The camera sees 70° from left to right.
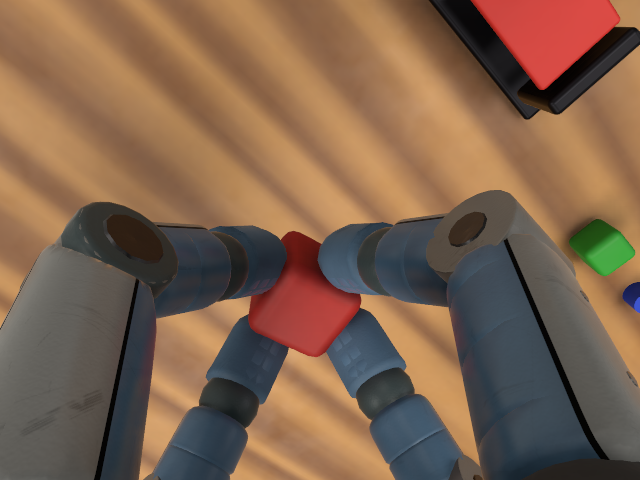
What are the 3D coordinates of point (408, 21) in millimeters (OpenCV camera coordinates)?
(52, -128, 265)

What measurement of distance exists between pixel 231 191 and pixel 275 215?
0.03 metres

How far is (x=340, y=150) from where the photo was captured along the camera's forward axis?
0.973ft

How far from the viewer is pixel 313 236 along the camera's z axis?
32.3 cm

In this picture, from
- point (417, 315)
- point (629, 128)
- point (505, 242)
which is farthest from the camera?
point (417, 315)

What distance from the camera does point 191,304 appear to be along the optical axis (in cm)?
10.5

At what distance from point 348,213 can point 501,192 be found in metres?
0.23

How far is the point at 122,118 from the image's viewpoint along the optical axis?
281 mm

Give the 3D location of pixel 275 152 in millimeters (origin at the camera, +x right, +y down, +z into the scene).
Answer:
(-29, -57, 295)

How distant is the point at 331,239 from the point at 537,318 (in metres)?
0.08

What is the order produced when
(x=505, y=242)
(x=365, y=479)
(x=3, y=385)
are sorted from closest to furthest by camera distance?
1. (x=3, y=385)
2. (x=505, y=242)
3. (x=365, y=479)

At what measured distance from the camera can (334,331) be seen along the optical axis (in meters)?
0.15

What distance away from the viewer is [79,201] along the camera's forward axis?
0.30 meters

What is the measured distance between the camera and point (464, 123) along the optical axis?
0.29 metres

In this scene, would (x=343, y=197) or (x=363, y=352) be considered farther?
(x=343, y=197)

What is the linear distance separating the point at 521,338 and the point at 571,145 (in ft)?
0.95

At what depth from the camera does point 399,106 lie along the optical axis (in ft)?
0.94

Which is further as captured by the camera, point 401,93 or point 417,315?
point 417,315

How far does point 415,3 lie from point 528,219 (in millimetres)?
222

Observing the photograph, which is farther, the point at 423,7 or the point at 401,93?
the point at 401,93

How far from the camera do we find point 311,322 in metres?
0.15

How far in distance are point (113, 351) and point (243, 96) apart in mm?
240

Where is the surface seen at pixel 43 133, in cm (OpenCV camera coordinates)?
(-17.3, -6.6, 28.3)
